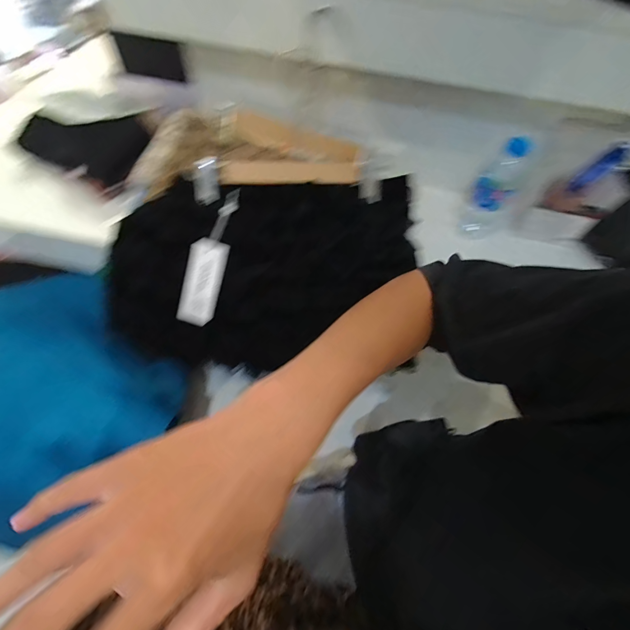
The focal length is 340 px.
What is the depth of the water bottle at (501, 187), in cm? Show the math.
Edge pixels: (521, 135), (469, 238)
True size: about 18.2 cm
Apparent size = sqrt((521 - 469)^2 + (238 - 135)^2) = 115 px
Depth = focal length * true size / apparent size = 340 * 18.2 / 115 = 53.8 cm
